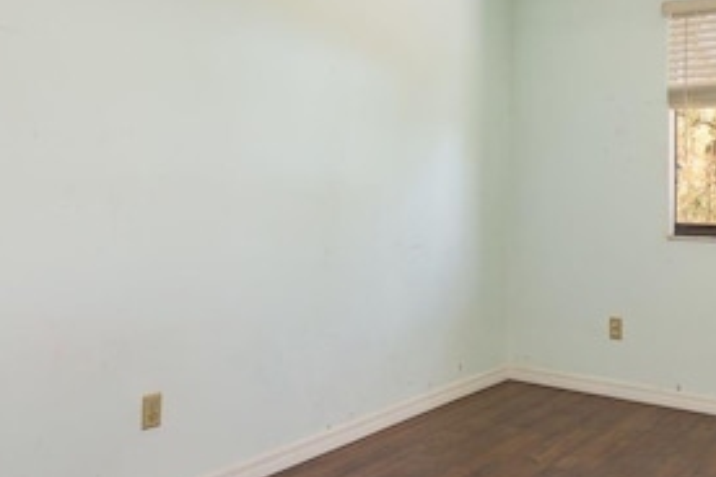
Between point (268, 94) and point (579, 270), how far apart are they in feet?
6.73

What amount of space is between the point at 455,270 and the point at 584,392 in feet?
3.24

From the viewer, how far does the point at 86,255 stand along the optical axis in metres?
2.70

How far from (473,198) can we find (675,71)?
129 cm

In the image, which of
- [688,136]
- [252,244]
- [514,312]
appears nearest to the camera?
[252,244]

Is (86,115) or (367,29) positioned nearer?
(86,115)

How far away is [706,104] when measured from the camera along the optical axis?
368 cm

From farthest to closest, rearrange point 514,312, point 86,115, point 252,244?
point 514,312
point 252,244
point 86,115

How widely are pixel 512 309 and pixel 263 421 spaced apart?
1.84 m

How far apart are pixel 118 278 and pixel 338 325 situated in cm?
107

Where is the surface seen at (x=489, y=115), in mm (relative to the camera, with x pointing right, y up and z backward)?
(760, 709, -4361)

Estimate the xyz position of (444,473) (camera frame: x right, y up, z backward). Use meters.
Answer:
(0.37, -0.93, -3.19)

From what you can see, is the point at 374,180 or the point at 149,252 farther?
the point at 374,180

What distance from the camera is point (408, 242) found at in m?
3.89

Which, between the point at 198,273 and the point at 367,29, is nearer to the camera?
the point at 198,273

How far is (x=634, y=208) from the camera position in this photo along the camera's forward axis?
13.1 ft

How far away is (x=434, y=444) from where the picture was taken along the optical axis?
3.52m

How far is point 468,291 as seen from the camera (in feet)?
14.1

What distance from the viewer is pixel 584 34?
4133mm

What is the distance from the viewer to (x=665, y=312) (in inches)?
153

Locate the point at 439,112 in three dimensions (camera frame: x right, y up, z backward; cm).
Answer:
(44, 66, -403)

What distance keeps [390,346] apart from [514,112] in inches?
63.6

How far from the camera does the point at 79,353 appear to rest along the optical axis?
2.70 m
